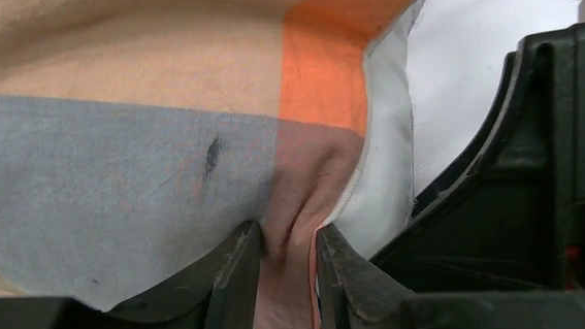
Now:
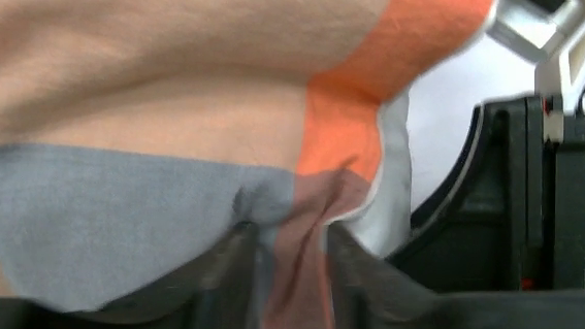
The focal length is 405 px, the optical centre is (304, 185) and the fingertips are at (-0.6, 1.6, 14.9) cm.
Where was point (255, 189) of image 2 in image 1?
[232, 140]
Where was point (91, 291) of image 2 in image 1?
[64, 252]
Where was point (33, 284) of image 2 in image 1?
[4, 246]
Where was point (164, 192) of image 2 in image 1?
[128, 143]
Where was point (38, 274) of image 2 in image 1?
[8, 237]
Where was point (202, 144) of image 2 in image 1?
[167, 90]
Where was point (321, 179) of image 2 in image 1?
[305, 129]
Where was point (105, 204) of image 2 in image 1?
[66, 159]
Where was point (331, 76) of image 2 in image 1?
[308, 8]
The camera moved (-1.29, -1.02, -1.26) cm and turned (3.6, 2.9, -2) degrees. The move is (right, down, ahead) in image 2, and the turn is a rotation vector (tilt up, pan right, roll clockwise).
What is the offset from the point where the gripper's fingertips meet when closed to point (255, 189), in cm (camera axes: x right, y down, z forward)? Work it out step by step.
In image 1: (232, 140)
Lens distortion: small
Corrected for the turn = (232, 140) rotated by (-3.6, -2.9, 2) degrees = (212, 162)
Parallax in x = 212 - 255 = -43 px
Pixels from centre = 212 - 304 = -92 px
Depth = (focal length * move right - pixels from centre * move ahead) / parallax = (405 * (-1.29) - (-92) * (-1.26)) / (-43) = (-522.45 - 115.92) / (-43) = -638.37 / (-43) = 14.8 cm
Right of the camera = (x - centre x) * depth / focal length = (255 - 304) * 14.8 / 405 = -1.8 cm
Down from the camera = (y - centre y) * depth / focal length = (189 - 185) * 14.8 / 405 = 0.1 cm
From the fingertips = (right, down, depth) - fingertips = (-1.8, 0.1, 14.8) - (-0.6, 1.6, 14.9) = (-1.2, -1.5, -0.1) cm
Would closing now pinch that exact spot? maybe
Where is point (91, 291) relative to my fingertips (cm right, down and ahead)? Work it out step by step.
In image 1: (64, 252)
Lens distortion: small
Corrected for the turn = (64, 252) rotated by (-3.6, -2.9, 2) degrees = (29, 272)
Parallax in x = 29 - 91 = -62 px
Pixels from centre = 29 - 304 = -275 px
Depth = (focal length * move right - pixels from centre * move ahead) / parallax = (405 * (-1.29) - (-275) * (-1.26)) / (-62) = (-522.45 - 346.5) / (-62) = -868.95 / (-62) = 14.0 cm
Right of the camera = (x - centre x) * depth / focal length = (91 - 304) * 14.0 / 405 = -7.4 cm
Down from the camera = (y - centre y) * depth / focal length = (291 - 185) * 14.0 / 405 = 3.7 cm
From the fingertips = (right, down, depth) - fingertips = (-7.4, 3.7, 14.0) - (-0.6, 1.6, 14.9) = (-6.8, 2.1, -0.9) cm
Would closing now pinch that exact spot? no
